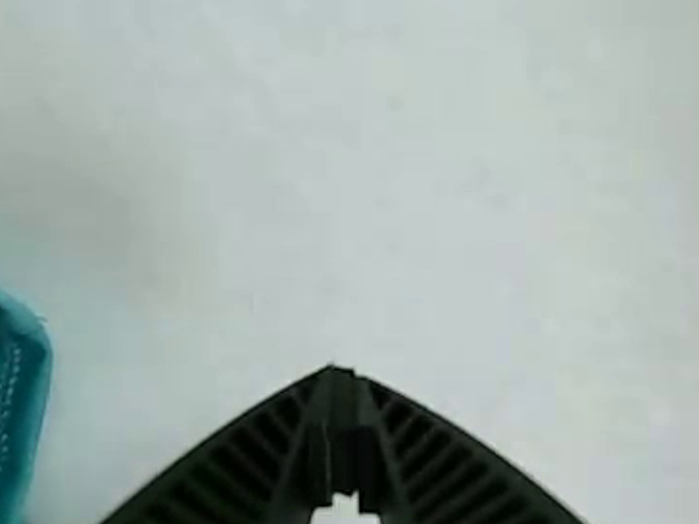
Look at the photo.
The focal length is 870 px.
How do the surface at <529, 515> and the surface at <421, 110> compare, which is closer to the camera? The surface at <529, 515>
